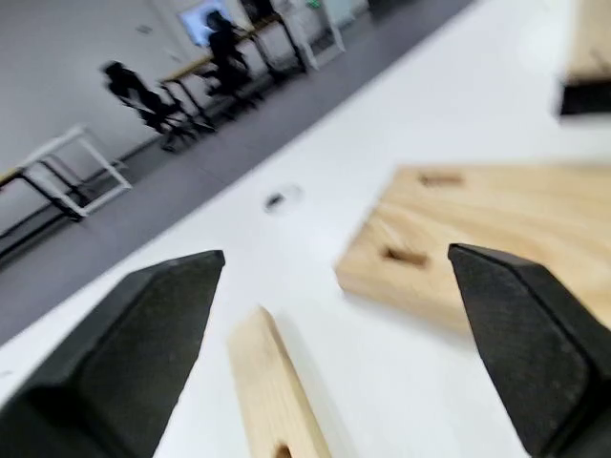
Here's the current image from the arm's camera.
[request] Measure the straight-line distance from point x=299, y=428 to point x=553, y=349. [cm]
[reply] 14.6 centimeters
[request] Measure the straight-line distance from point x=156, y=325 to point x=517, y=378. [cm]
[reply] 8.3 centimeters
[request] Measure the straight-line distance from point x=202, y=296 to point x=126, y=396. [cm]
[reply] 3.3 centimeters
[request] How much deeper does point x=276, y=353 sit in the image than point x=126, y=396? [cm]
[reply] 14.6 centimeters
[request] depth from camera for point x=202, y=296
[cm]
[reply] 8.5 centimeters
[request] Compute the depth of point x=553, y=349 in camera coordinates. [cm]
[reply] 5.5 centimeters
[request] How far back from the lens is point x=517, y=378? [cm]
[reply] 6.6 centimeters
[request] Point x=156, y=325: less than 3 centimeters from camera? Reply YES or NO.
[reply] NO
